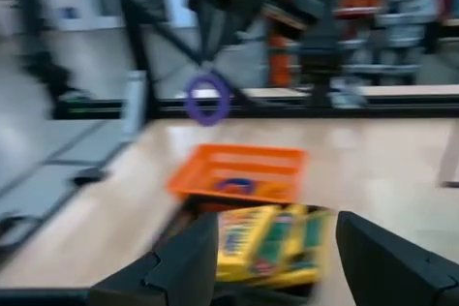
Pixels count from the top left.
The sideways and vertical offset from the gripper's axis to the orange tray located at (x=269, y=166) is 2 centimetres right and 9 centimetres down.
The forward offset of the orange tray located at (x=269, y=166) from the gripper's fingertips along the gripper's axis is 31 centimetres.
